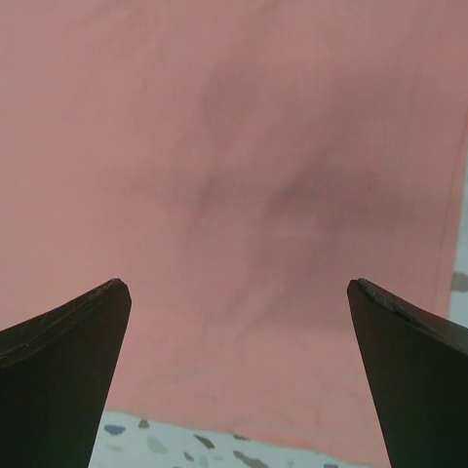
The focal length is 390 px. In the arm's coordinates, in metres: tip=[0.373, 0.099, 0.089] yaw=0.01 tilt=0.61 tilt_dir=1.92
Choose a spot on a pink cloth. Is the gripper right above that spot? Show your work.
Pink cloth: at (240, 156)
Going straight down, the gripper lands at: (269, 232)
Error right in the image ~ -0.017 m
Error up in the image ~ 0.043 m
Image right, in the arm's axes = (cos(yaw), sin(yaw)) = (cos(0.01), sin(0.01)) = (1.000, 0.010)
Image up, in the arm's axes = (-sin(yaw), cos(yaw)) = (-0.010, 1.000)
Move = error right * image right + error up * image up = -0.017 * (1.000, 0.010) + 0.043 * (-0.010, 1.000) = (-0.017, 0.043) m
New position = tip + move = (0.373, 0.099) + (-0.017, 0.043) = (0.356, 0.142) m
Distance to move = sqrt((-0.017)**2 + 0.043**2) = 0.046 m
Lined up (within 0.02 m)? 0.046 >= 0.02, so no
